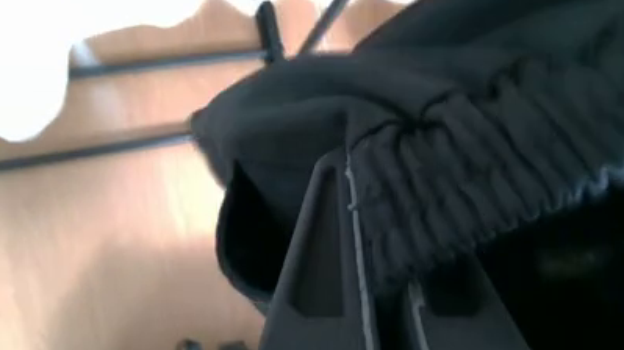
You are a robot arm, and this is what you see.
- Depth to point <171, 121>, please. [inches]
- 43.5 in or so.
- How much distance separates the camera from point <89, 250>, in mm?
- I'd say 1017 mm.
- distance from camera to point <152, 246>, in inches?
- Depth: 41.3 in.
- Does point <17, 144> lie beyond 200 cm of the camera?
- No.
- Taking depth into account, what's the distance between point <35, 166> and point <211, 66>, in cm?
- Around 41.5 cm, point to point.
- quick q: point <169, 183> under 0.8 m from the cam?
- No.
